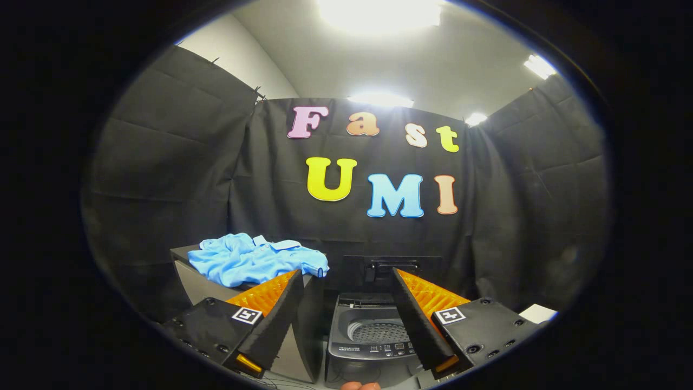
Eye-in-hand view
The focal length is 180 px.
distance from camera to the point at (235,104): 84.2 centimeters
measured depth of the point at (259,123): 101.2 centimeters
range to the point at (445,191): 108.2 centimeters
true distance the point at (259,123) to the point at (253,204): 66.1 centimeters
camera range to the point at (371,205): 107.0 centimeters
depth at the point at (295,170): 107.1 centimeters
